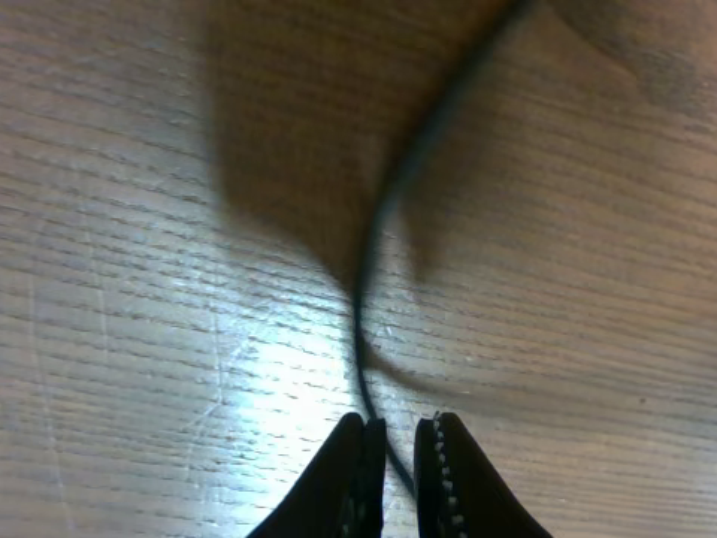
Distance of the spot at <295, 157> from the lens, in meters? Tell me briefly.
Measured from the camera, the spot at <295, 157> is 0.104 meters away.
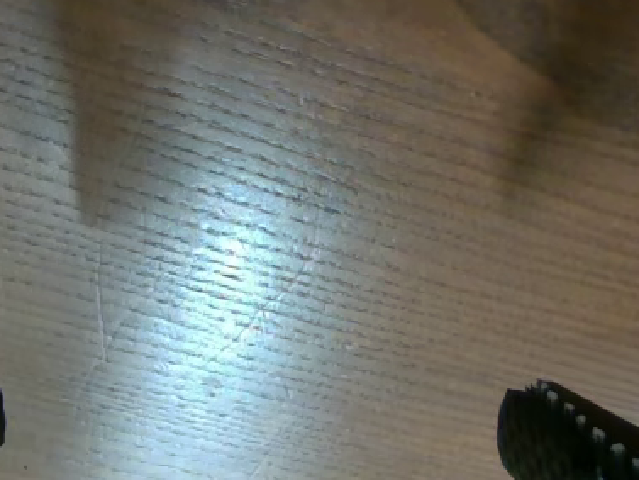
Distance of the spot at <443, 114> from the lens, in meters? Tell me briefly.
Measured from the camera, the spot at <443, 114> is 0.112 meters away.
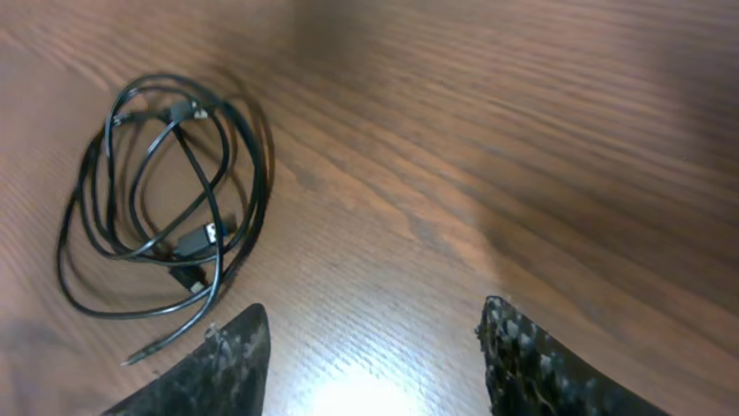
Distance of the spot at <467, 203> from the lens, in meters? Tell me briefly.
Measured from the camera, the spot at <467, 203> is 0.203 meters away.
